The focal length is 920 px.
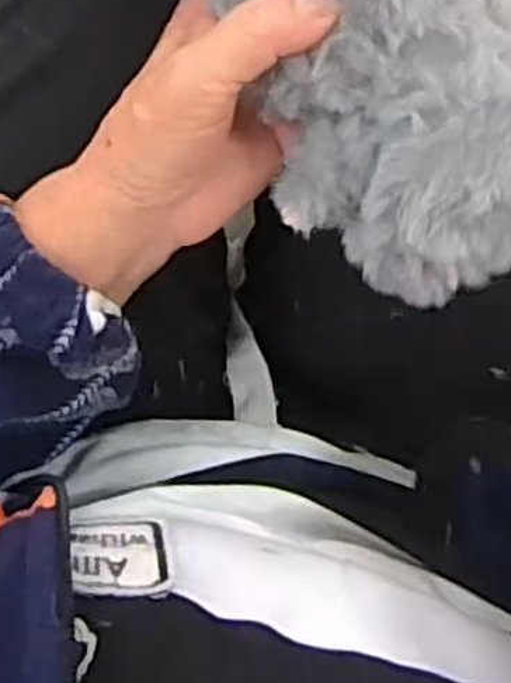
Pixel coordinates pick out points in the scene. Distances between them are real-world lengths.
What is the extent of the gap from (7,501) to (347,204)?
0.145m

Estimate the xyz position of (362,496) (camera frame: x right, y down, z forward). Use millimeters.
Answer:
(41, 57, 364)

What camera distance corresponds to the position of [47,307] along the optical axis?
0.994 feet

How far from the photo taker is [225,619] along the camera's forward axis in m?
0.253

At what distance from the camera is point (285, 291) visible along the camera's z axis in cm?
44.0

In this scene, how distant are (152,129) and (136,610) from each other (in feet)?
0.467

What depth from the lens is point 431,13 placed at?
10.65 inches

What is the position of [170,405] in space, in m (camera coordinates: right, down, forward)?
(-0.036, 0.025, 0.394)

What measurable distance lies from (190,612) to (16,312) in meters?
0.110

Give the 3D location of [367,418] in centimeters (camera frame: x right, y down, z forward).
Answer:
(4.6, 3.0, 39.0)

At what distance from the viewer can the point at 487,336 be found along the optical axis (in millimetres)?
404

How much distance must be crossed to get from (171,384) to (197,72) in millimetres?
161

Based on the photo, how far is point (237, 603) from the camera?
259 millimetres

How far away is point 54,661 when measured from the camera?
0.217 metres

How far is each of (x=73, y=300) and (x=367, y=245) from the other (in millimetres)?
101

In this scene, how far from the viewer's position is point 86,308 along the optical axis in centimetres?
31.3

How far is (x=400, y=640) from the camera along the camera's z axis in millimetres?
268
